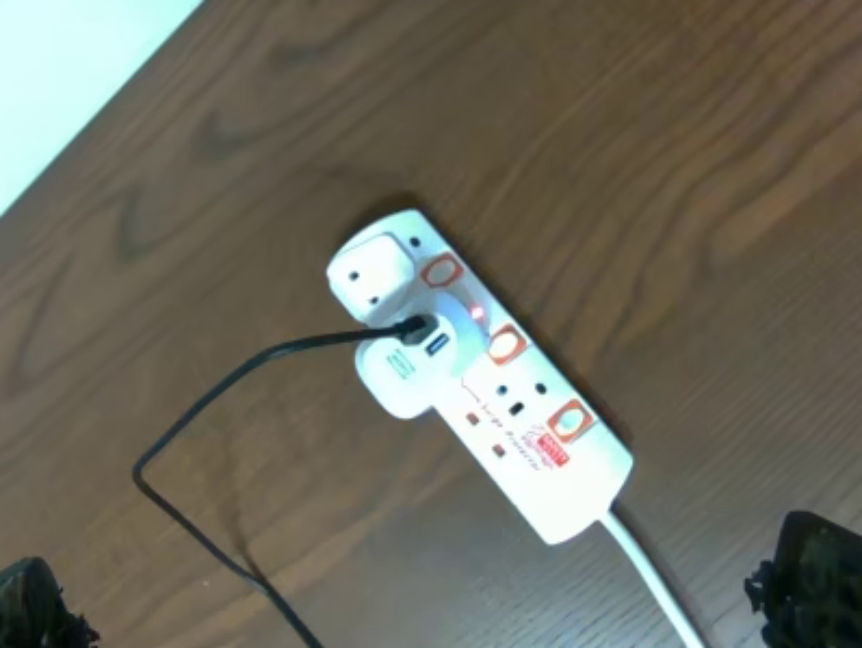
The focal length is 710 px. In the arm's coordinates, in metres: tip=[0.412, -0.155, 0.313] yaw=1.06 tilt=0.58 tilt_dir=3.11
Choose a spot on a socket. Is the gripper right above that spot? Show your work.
Socket: pixel (540, 441)
Spot straight below the gripper: (551, 447)
Gap right in the picture ≈ -0.006 m
Gap up in the picture ≈ 0.002 m
Picture right, in the arm's axes = (cos(yaw), sin(yaw)) = (cos(1.06), sin(1.06)) = (0.489, 0.872)
Picture up, in the arm's axes = (-sin(yaw), cos(yaw)) = (-0.872, 0.489)
Move = gap right * picture right + gap up * picture up = -0.006 * (0.489, 0.872) + 0.002 * (-0.872, 0.489) = (-0.005, -0.004) m
New position = tip + move = (0.412, -0.155) + (-0.005, -0.004) = (0.407, -0.159) m
Distance to move = sqrt((-0.005)^2 + (-0.004)^2) = 0.006 m
Lined up (within 0.02 m)? 0.006 < 0.02, so yes
